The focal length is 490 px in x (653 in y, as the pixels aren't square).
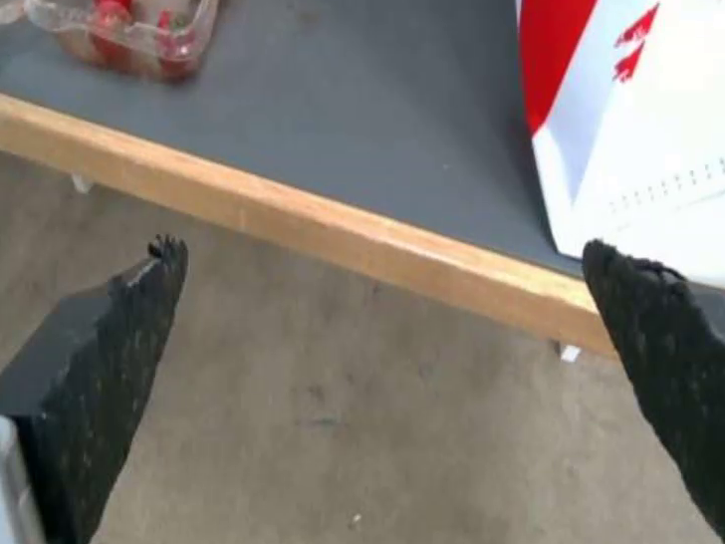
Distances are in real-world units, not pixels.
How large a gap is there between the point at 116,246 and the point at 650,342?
1314 mm

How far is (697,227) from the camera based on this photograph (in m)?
0.21

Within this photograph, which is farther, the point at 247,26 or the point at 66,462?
the point at 247,26

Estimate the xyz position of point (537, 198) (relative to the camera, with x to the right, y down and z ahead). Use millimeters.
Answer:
(93, -29, 262)

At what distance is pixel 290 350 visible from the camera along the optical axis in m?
1.12

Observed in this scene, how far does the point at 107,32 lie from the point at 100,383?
22.2 cm

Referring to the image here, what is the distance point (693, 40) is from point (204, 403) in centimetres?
100.1

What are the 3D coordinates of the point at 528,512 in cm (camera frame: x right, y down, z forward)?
(32.8, 35.8, 98.3)

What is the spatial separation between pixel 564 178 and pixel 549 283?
0.123 ft

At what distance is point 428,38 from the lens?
0.33 meters

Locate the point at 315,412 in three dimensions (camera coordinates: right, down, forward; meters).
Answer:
(-0.103, 0.226, 1.045)

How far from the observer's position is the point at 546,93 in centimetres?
23.3

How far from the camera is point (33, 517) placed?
72mm

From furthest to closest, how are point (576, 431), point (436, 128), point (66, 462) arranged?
1. point (576, 431)
2. point (436, 128)
3. point (66, 462)

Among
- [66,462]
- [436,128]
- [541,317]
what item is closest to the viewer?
[66,462]

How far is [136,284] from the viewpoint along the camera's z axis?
100mm

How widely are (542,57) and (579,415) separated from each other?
3.346ft

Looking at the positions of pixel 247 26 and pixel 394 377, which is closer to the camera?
pixel 247 26

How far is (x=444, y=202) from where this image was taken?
25.5cm

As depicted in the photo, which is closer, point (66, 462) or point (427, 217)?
point (66, 462)

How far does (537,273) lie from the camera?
236 mm

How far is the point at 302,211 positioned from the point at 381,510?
31.66 inches

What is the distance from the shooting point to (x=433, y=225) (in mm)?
247
